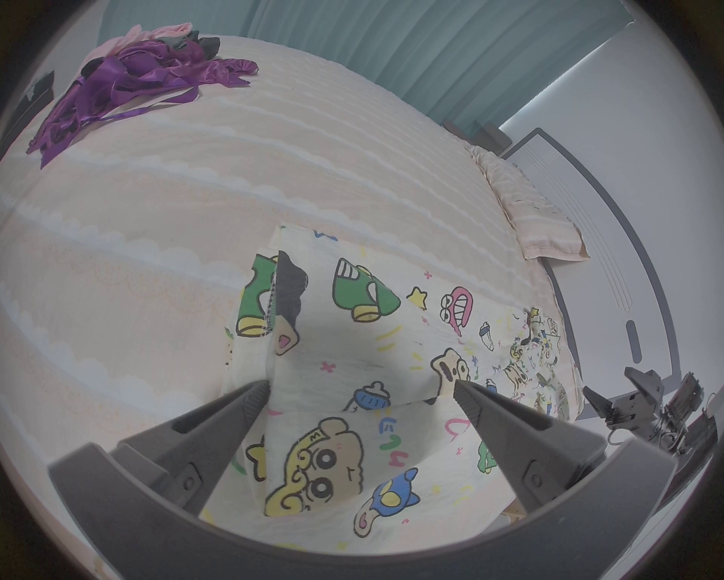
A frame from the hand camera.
1. dist pixel (471, 201) to pixel (520, 217)? In inches, please. Reply in plain English.
Roughly 12.3 inches.
2. Please report the distance between the lens and pixel (511, 143). In inches, please. Reply in plain English.
I'd say 34.9 inches.
3. Estimate depth: pixel (520, 217). In inches, please. Reply in plain English.
Its depth is about 20.5 inches.
4. please estimate depth for pixel (513, 166)
In inches, please. Reply in plain English.
It's 30.4 inches away.
5. What's the camera depth reading for pixel (442, 122)? In inches, please. Reply in plain English.
43.2 inches.
6. Estimate the distance between the camera and pixel (359, 148). In inches, please. Reply in plain English.
Roughly 9.4 inches from the viewpoint.
